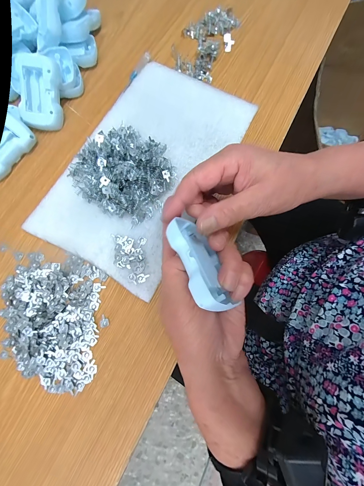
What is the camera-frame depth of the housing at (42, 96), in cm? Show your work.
Opposite edges: (36, 52), (42, 130)
True size parallel to the image plane ~ 10.4 cm
Size in pixels = sqrt((42 - 36)**2 + (130 - 52)**2) = 78 px
Focal length ~ 220 px
Distance = focal length * true size / size in pixels = 220 * 10.4 / 78 = 29.3 cm
